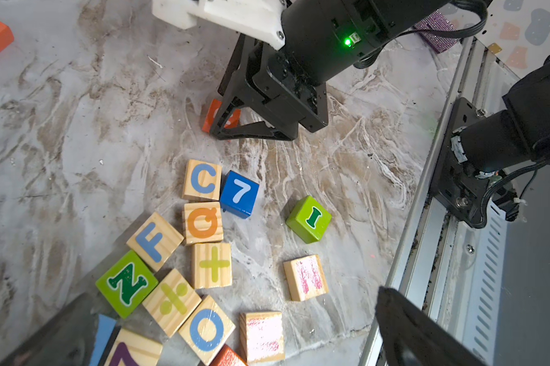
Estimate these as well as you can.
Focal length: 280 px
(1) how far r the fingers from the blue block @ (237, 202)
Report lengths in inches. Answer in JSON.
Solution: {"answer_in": 5.6}
